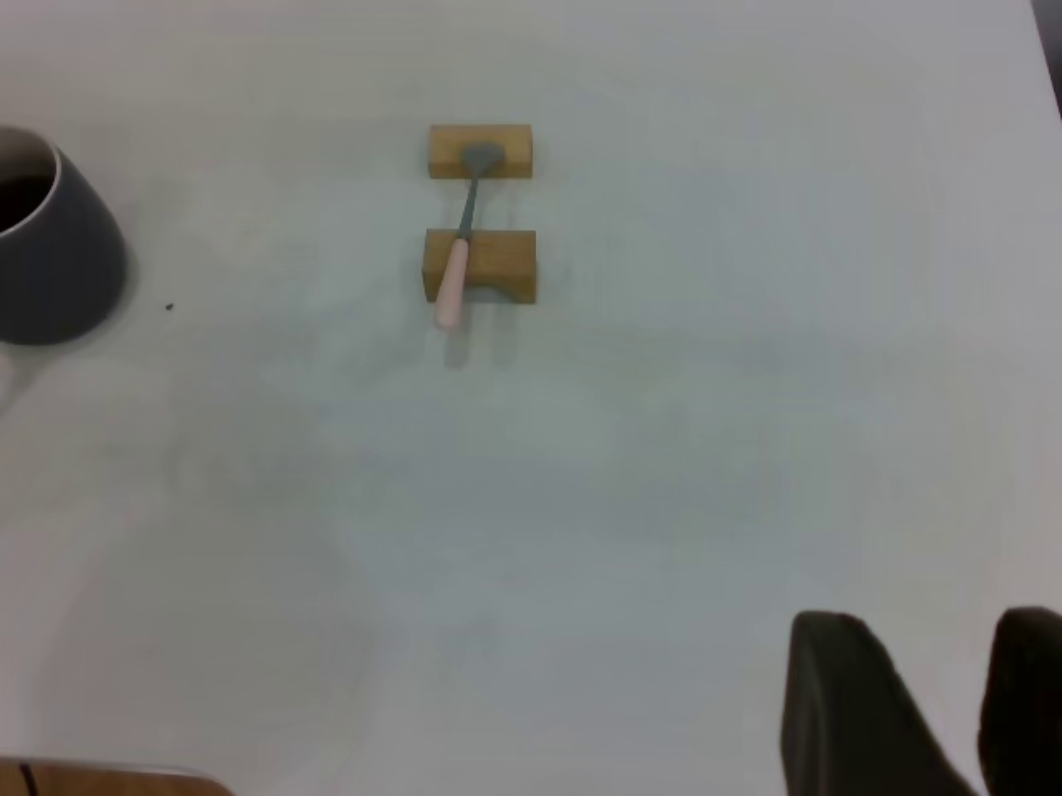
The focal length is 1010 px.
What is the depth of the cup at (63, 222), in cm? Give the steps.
Actual size ≈ 10.2 cm
Edges: (63, 153), (63, 342)
Size in pixels = 342 − 153 = 189 px
Distance from the camera = focal length × actual size ÷ size in pixels = 1010 × 10.2 ÷ 189 = 54.5 cm
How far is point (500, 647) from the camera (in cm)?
46.9
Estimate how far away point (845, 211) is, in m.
0.592
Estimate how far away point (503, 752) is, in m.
0.447
